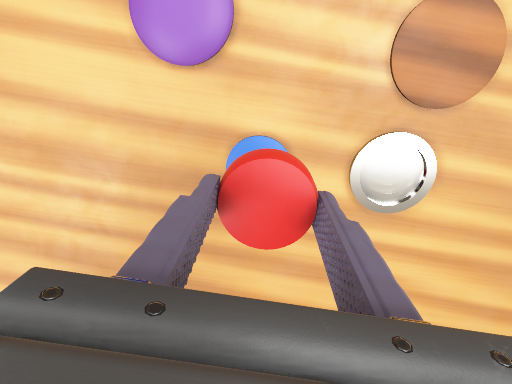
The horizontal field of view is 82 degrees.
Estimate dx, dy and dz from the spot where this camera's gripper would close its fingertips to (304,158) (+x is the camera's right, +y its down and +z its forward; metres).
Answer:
(0.044, -0.040, 0.104)

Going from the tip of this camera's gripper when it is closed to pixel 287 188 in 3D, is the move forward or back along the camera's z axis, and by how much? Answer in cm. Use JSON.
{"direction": "back", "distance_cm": 2.3}

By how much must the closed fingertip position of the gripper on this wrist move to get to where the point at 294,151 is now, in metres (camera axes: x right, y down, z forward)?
(0.033, -0.047, 0.102)

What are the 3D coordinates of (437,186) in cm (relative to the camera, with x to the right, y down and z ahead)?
(19.5, -0.6, 31.7)

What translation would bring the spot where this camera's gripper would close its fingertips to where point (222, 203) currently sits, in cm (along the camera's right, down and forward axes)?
(-2.9, 0.3, -1.6)

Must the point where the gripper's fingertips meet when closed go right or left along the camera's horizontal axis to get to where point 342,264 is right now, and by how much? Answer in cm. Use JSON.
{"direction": "right", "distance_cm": 3.1}

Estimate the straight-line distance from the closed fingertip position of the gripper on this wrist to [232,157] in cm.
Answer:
11.4

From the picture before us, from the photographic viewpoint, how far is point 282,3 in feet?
0.868

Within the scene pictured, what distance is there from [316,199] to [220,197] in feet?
0.202

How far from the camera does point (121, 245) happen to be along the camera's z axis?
0.357 meters

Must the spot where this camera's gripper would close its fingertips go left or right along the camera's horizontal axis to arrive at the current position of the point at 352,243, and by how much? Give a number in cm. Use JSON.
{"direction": "right", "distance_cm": 3.7}

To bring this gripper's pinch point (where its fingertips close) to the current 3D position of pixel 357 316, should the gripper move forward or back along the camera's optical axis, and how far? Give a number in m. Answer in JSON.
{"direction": "back", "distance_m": 0.132}

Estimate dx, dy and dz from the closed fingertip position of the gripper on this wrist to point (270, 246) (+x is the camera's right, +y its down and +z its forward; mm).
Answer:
(2, 33, -7)

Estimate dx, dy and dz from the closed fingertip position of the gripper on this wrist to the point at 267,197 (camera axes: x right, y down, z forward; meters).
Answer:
(0.000, -0.001, -0.021)

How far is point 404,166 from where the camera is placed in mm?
311

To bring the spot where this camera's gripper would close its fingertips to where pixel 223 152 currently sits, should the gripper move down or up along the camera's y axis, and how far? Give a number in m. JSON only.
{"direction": "up", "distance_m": 0.046}

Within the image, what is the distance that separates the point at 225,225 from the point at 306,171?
0.064 m

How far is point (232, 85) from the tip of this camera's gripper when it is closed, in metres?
0.139

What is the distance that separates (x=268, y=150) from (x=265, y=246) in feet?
0.213

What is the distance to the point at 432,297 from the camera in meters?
0.366
